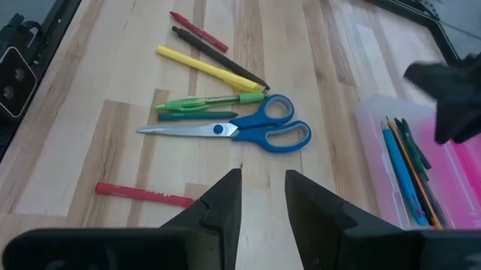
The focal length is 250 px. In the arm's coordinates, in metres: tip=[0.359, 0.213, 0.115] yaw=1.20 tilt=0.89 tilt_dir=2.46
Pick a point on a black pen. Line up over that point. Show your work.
Black pen: at (184, 34)
Spot straight below the gripper: (200, 218)
Gap right in the picture: about -0.038 m
Gap up in the picture: about 0.218 m
Picture right, in the arm's axes = (cos(yaw), sin(yaw)) = (cos(1.20), sin(1.20)) = (0.362, 0.932)
Picture up, in the arm's axes = (-sin(yaw), cos(yaw)) = (-0.932, 0.362)
Move = gap right * picture right + gap up * picture up = -0.038 * (0.362, 0.932) + 0.218 * (-0.932, 0.362) = (-0.217, 0.043) m
Target = tip + move = (0.359, 0.213) + (-0.217, 0.043) = (0.142, 0.256) m
Distance to move = sqrt((-0.217)^2 + 0.043^2) = 0.221 m
Already lined up (within 0.02 m)? 0.221 >= 0.02, so no
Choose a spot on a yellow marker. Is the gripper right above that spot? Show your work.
Yellow marker: at (239, 82)
Spot straight below the gripper: (200, 218)
Gap right in the picture: about 0.034 m
Gap up in the picture: about 0.160 m
Picture right, in the arm's axes = (cos(yaw), sin(yaw)) = (cos(1.20), sin(1.20)) = (0.362, 0.932)
Picture up, in the arm's axes = (-sin(yaw), cos(yaw)) = (-0.932, 0.362)
Move = gap right * picture right + gap up * picture up = 0.034 * (0.362, 0.932) + 0.160 * (-0.932, 0.362) = (-0.137, 0.090) m
Target = tip + move = (0.359, 0.213) + (-0.137, 0.090) = (0.222, 0.303) m
Distance to move = sqrt((-0.137)^2 + 0.090^2) = 0.164 m
Lined up (within 0.02 m)? 0.164 >= 0.02, so no
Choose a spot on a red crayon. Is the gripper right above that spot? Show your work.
Red crayon: at (203, 34)
Spot straight below the gripper: (200, 218)
Gap right in the picture: about -0.015 m
Gap up in the picture: about 0.234 m
Picture right, in the arm's axes = (cos(yaw), sin(yaw)) = (cos(1.20), sin(1.20)) = (0.362, 0.932)
Picture up, in the arm's axes = (-sin(yaw), cos(yaw)) = (-0.932, 0.362)
Move = gap right * picture right + gap up * picture up = -0.015 * (0.362, 0.932) + 0.234 * (-0.932, 0.362) = (-0.224, 0.071) m
Target = tip + move = (0.359, 0.213) + (-0.224, 0.071) = (0.135, 0.284) m
Distance to move = sqrt((-0.224)^2 + 0.071^2) = 0.235 m
Lined up (within 0.02 m)? 0.235 >= 0.02, so no
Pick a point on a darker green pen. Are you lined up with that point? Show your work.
Darker green pen: at (196, 115)
Spot straight below the gripper: (200, 218)
Gap right in the picture: about -0.013 m
Gap up in the picture: about 0.103 m
Picture right, in the arm's axes = (cos(yaw), sin(yaw)) = (cos(1.20), sin(1.20)) = (0.362, 0.932)
Picture up, in the arm's axes = (-sin(yaw), cos(yaw)) = (-0.932, 0.362)
Move = gap right * picture right + gap up * picture up = -0.013 * (0.362, 0.932) + 0.103 * (-0.932, 0.362) = (-0.101, 0.025) m
Target = tip + move = (0.359, 0.213) + (-0.101, 0.025) = (0.258, 0.238) m
Distance to move = sqrt((-0.101)^2 + 0.025^2) = 0.104 m
Lined up (within 0.02 m)? 0.104 >= 0.02, so no
